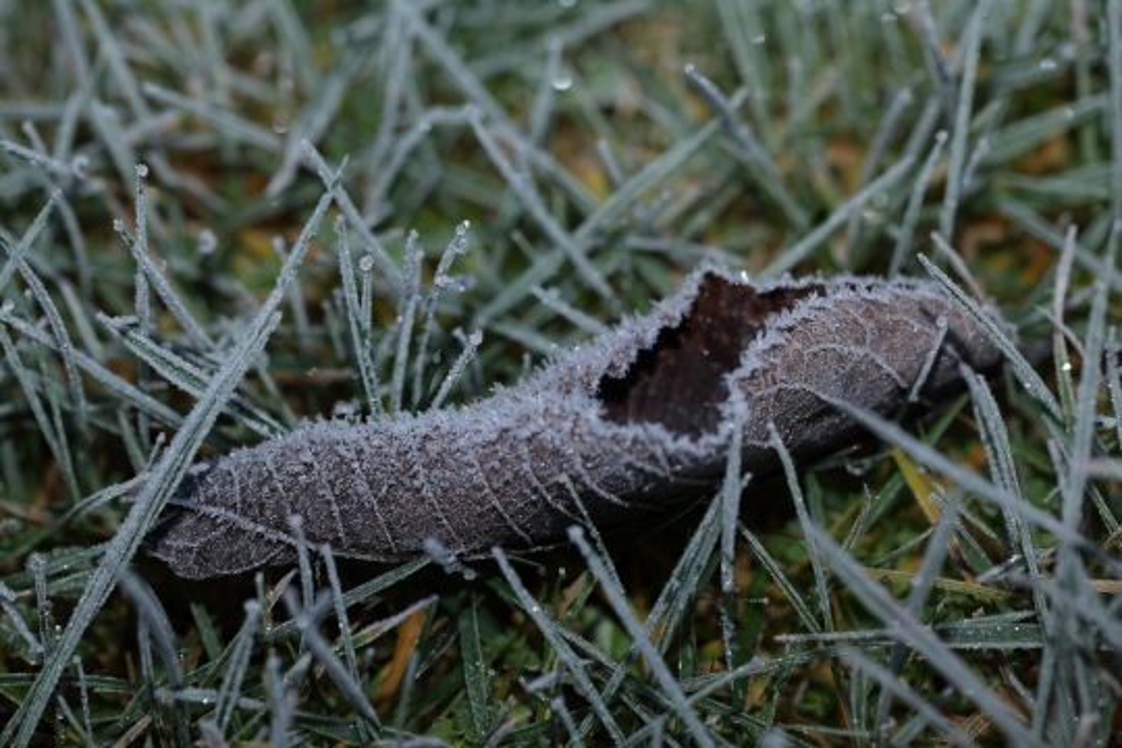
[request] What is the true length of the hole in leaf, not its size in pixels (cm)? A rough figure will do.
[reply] 2 centimetres
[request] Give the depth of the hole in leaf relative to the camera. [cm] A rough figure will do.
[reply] 15 centimetres
